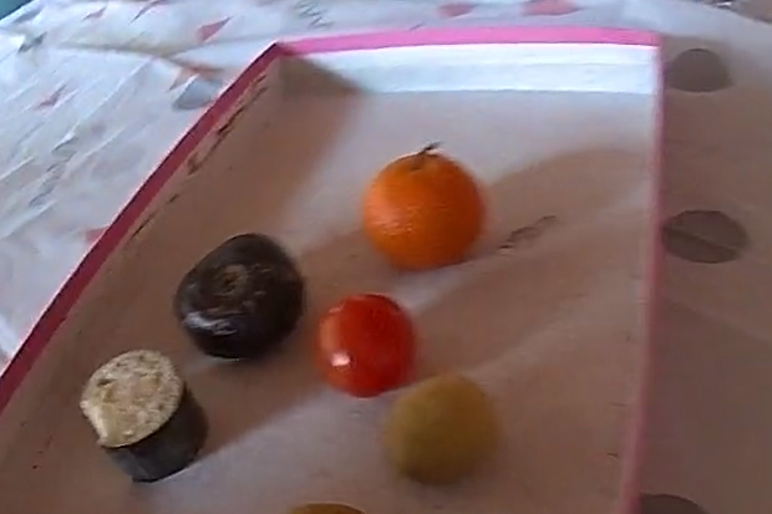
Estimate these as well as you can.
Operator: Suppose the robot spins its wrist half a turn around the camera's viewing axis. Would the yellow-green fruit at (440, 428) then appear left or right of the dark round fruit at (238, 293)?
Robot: left
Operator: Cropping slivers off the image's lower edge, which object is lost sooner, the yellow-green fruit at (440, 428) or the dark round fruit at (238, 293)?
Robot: the yellow-green fruit
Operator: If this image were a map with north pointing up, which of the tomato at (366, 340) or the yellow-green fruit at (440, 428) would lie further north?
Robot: the tomato
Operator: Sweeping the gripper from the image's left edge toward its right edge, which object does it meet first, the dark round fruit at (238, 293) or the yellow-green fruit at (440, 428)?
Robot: the dark round fruit
